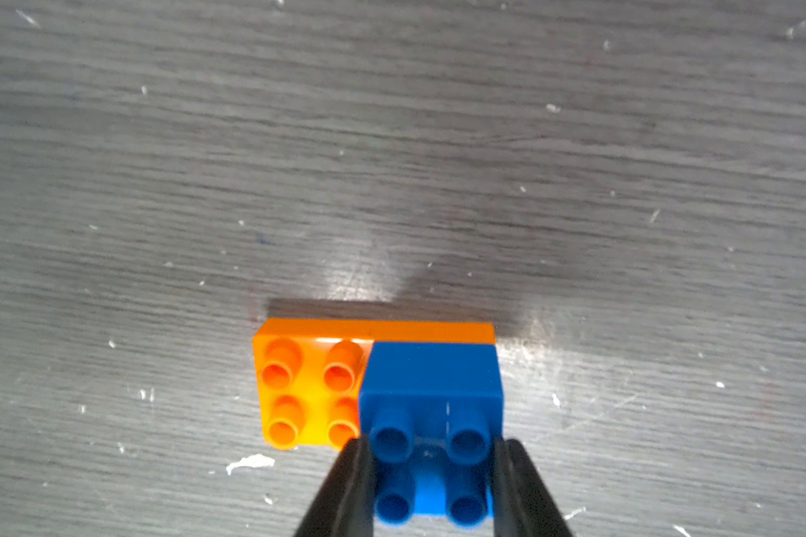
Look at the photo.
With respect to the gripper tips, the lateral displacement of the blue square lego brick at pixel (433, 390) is 0.4 cm left.
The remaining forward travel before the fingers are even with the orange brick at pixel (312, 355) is 2.3 cm.
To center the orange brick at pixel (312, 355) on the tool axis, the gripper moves 3.7 cm left and 0.6 cm up.
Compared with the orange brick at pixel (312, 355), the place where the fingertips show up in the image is lower.
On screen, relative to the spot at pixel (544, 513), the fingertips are higher.
